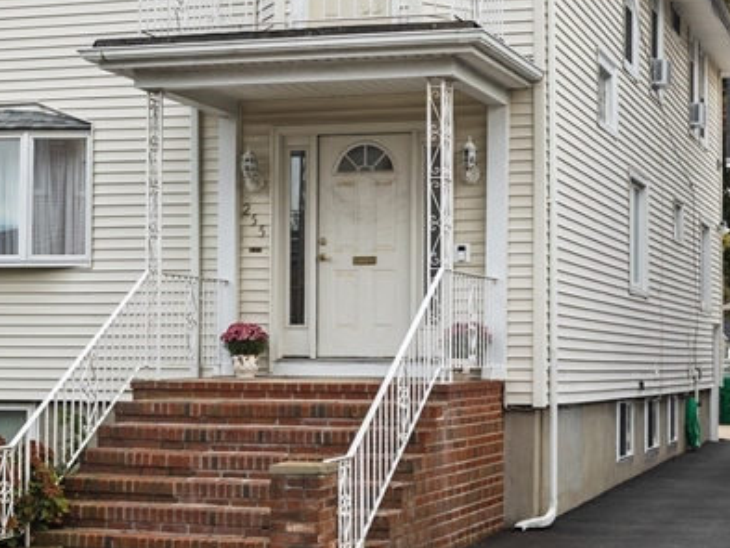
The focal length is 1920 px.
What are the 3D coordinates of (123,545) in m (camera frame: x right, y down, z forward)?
(-1.70, 1.91, 13.50)

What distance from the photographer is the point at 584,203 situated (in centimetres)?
1893

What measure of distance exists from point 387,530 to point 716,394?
1900 centimetres

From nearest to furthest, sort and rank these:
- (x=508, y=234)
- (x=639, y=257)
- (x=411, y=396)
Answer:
(x=411, y=396)
(x=508, y=234)
(x=639, y=257)

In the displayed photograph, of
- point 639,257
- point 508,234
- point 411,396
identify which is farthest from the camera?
point 639,257

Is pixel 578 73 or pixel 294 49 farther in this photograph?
pixel 578 73

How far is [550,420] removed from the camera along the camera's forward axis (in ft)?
56.5

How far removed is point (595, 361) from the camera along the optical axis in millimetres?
19528

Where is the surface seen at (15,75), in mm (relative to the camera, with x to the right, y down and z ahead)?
(-3370, -1918, 18297)

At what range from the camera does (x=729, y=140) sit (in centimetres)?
4984

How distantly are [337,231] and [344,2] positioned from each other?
7.19 ft

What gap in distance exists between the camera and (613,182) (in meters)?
20.9

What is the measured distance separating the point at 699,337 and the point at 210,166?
1358cm

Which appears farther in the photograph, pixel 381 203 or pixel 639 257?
pixel 639 257

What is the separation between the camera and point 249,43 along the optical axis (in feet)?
51.5

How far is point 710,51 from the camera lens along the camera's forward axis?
1195 inches

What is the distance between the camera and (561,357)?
57.9 feet

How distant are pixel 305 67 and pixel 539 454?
4.03m

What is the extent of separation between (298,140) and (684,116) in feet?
36.6

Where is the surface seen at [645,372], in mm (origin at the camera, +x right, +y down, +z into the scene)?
(3321, 1161, 23308)

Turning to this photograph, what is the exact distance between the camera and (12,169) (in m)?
18.3

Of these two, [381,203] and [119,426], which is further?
[381,203]

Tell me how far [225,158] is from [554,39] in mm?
3170
